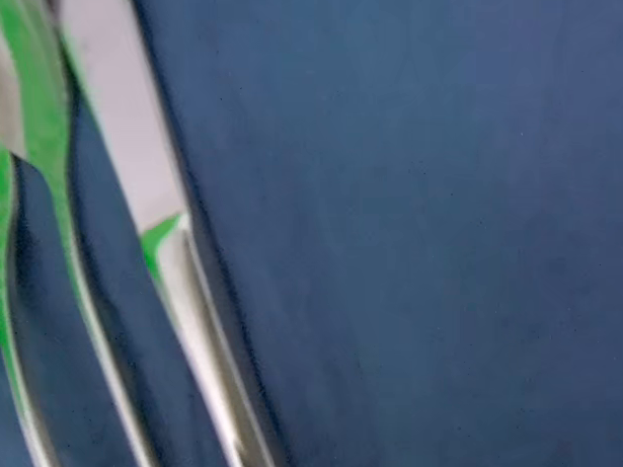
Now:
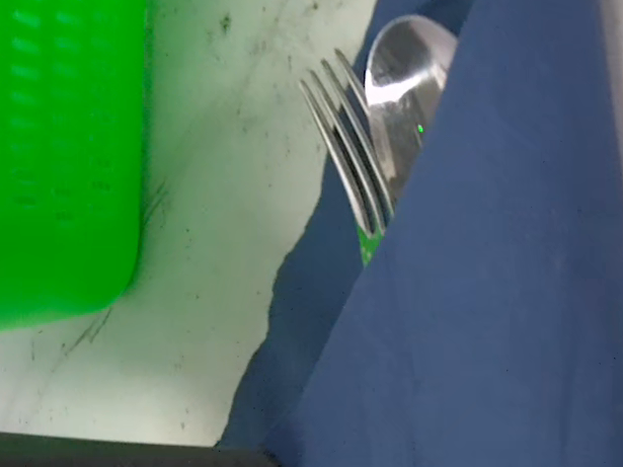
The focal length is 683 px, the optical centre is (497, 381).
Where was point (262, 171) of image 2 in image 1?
out of view
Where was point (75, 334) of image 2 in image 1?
out of view
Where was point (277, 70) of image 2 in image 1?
out of view
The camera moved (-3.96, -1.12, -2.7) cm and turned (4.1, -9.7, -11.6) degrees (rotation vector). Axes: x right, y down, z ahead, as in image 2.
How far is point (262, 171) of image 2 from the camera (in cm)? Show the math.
Same point in image 1: out of view, so can't triangulate
Estimated depth ≈ 21.0 cm
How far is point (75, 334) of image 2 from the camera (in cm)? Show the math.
Same point in image 1: out of view, so can't triangulate
Estimated depth ≈ 31.3 cm
